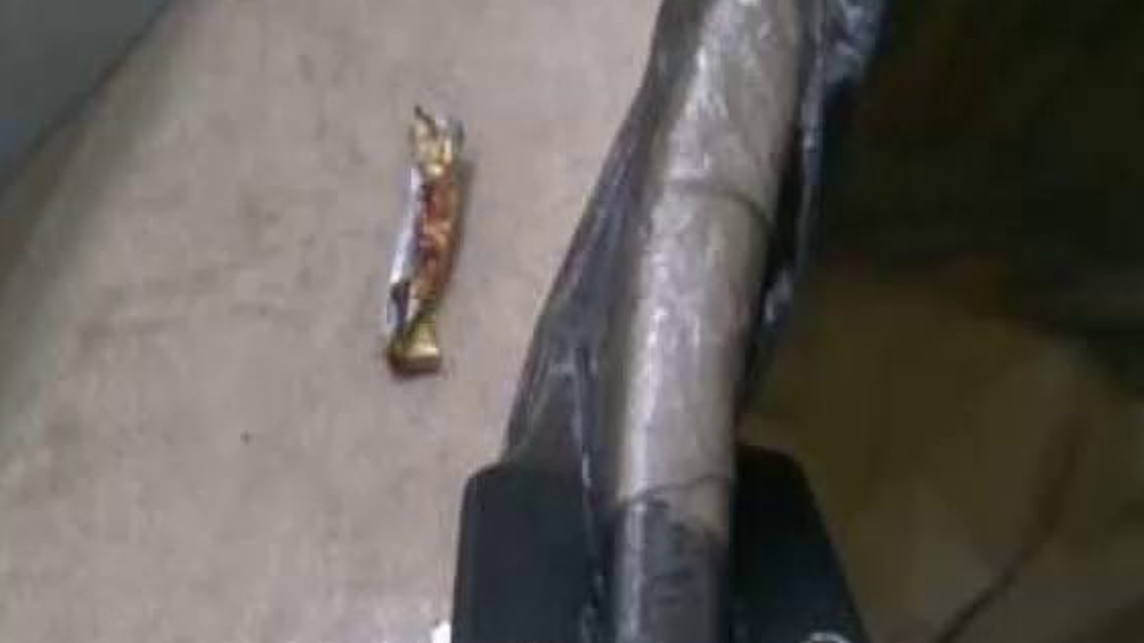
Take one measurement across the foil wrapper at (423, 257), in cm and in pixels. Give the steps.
True span ≈ 17.7 cm
Opposite edges: (408, 376), (441, 119)
Span in pixels = √((441 − 408)² + (376 − 119)²) = 259 px
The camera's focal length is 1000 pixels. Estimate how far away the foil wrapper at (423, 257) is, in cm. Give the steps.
Distance from the camera = focal length × true span / span in pixels = 1000 × 17.7 / 259 = 68.3 cm
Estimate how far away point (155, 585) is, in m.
0.60
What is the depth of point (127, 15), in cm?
92.6
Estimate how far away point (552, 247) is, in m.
0.73
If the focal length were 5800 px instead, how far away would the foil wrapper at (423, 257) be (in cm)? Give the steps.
Distance from the camera = focal length × true span / span in pixels = 5800 × 17.7 / 259 = 396.4 cm
